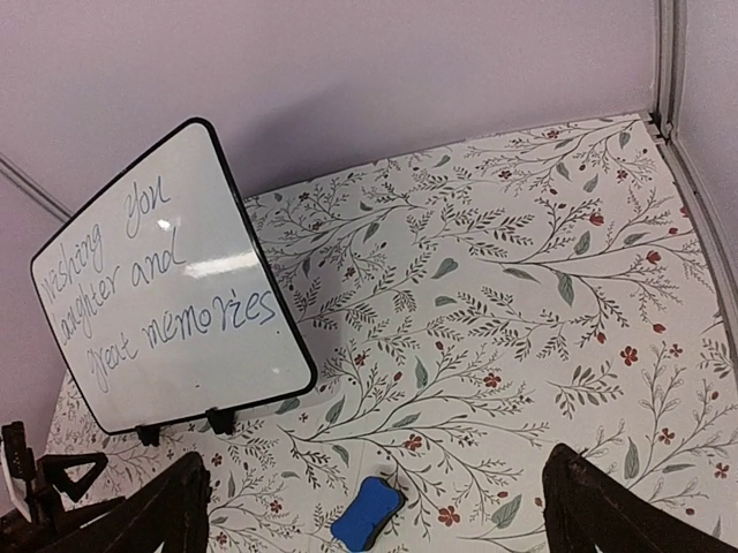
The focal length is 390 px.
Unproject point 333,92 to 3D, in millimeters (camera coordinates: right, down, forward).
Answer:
(-49, -238, 478)

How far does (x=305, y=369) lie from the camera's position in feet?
1.213

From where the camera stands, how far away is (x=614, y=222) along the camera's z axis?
353 millimetres

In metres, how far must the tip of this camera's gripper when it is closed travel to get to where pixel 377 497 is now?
0.250

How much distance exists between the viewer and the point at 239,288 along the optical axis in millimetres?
366

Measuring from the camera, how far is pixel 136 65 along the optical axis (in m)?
0.441

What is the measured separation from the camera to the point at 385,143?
54.3cm

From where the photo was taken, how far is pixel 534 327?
1.115ft

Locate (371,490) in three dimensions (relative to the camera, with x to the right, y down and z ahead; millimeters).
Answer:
(1, 187, 307)

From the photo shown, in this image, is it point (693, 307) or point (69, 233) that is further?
point (69, 233)

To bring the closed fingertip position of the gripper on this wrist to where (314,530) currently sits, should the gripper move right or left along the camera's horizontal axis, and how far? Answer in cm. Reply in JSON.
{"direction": "left", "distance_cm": 5.6}

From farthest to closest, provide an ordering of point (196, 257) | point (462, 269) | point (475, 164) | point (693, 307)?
point (475, 164) > point (462, 269) > point (196, 257) > point (693, 307)

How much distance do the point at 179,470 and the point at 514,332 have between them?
1.065ft

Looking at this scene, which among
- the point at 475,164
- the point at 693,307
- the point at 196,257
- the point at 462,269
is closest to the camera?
the point at 693,307

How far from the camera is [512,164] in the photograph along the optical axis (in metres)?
0.449

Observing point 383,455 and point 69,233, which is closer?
point 383,455

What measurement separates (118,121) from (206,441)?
0.523 meters

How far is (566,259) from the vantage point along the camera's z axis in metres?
0.359

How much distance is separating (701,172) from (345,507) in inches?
21.88

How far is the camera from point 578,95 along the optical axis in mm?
423

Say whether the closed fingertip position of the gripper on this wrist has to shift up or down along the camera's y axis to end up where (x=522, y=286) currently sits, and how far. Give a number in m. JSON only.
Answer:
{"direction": "up", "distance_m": 0.041}

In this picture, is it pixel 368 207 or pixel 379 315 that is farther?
pixel 368 207

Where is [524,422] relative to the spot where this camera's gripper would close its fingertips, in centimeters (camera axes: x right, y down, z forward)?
(12.9, 7.3, 20.8)

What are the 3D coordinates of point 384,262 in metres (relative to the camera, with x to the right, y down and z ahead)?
(0.016, -0.014, 0.455)

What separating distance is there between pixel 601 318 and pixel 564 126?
0.270m

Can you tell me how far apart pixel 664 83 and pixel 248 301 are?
558 mm

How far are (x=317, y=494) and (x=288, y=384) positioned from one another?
0.380 ft
